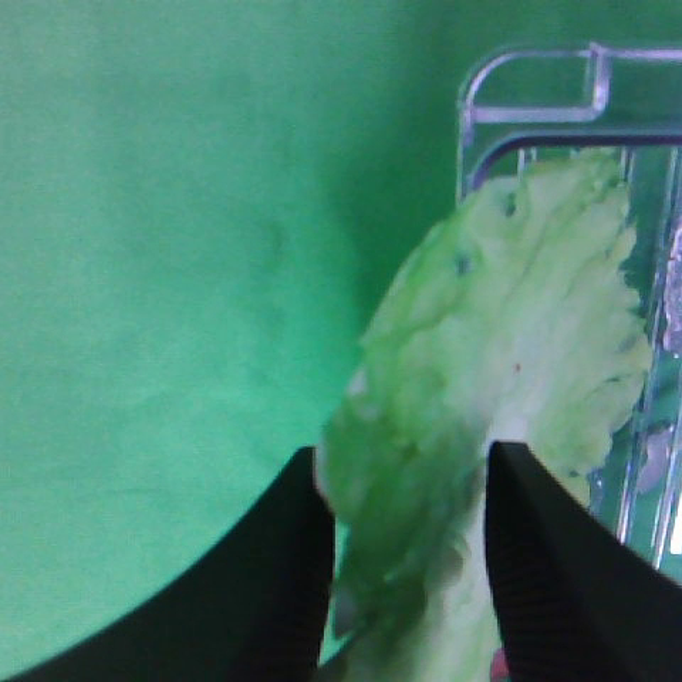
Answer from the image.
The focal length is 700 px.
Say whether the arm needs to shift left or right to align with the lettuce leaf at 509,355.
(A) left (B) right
(B) right
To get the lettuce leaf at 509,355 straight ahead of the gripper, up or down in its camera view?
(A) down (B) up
(B) up
